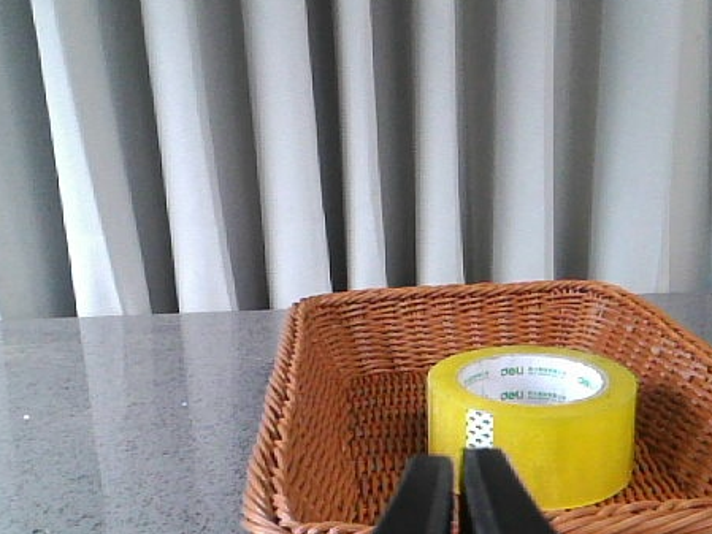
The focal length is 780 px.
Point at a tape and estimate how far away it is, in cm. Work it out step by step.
Position in the image: (557, 408)
Opposite edges: (428, 420), (634, 432)
Apparent size = sqrt((634 - 428)**2 + (432 - 420)**2) = 206 px
Actual size ~ 10.2 cm
Distance = focal length * actual size / apparent size = 780 * 10.2 / 206 = 38.6 cm
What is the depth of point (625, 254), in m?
0.778
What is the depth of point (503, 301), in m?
0.571
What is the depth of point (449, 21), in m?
0.697
